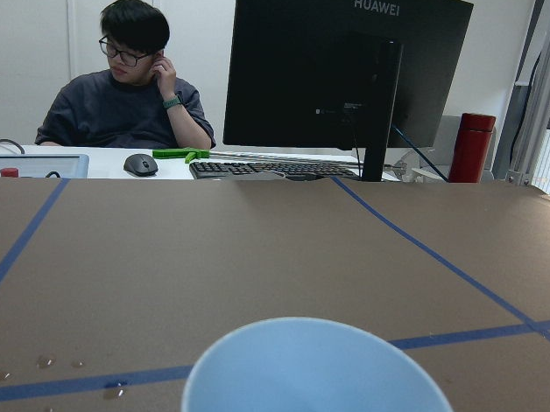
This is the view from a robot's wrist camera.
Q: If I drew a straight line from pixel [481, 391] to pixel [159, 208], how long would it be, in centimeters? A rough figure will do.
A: approx 38 cm
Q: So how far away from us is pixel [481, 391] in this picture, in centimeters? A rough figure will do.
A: Around 25 cm.
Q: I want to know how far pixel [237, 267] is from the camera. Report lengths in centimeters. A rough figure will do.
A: The camera is 37 cm from pixel [237, 267].
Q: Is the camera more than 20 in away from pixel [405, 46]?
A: yep
